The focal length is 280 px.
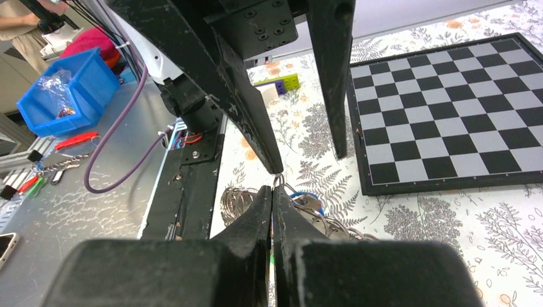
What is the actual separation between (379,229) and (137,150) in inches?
20.28

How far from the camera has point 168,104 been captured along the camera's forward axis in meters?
0.49

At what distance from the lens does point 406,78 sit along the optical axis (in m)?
0.50

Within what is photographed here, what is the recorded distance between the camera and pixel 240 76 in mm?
148

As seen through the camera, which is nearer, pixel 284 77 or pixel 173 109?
pixel 173 109

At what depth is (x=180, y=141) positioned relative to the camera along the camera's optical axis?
1.927ft

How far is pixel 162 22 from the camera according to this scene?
0.347 ft

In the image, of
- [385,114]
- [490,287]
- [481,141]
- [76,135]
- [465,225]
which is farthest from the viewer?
[76,135]

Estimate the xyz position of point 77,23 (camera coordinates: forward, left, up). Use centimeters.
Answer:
(117.1, 84.3, 56.8)

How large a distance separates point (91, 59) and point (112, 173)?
0.37m

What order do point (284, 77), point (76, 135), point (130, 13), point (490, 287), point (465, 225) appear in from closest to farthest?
point (130, 13), point (490, 287), point (465, 225), point (284, 77), point (76, 135)

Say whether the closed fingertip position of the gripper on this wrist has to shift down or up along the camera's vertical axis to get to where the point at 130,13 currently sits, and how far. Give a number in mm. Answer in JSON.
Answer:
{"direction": "up", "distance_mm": 71}

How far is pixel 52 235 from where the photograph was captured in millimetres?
511

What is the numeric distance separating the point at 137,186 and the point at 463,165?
0.54 m

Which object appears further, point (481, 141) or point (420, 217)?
point (481, 141)

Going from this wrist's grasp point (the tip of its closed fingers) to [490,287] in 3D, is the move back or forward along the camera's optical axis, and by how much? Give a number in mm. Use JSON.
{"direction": "forward", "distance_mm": 142}

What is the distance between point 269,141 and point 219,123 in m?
0.43

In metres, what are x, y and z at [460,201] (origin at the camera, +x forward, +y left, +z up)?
(0.356, -0.242, -0.059)

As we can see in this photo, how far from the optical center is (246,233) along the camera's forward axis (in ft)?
0.27

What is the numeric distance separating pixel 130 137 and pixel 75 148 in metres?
0.16

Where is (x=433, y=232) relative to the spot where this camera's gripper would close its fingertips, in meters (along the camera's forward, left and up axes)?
(0.192, -0.198, -0.076)

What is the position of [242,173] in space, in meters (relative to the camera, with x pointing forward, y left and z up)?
(0.487, 0.056, -0.029)

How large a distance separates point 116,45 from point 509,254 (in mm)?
929

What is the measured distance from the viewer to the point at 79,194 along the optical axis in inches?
22.28

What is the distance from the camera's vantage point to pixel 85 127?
0.72 metres

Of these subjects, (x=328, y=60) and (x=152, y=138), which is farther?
(x=152, y=138)

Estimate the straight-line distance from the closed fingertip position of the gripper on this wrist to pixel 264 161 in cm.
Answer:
1.9
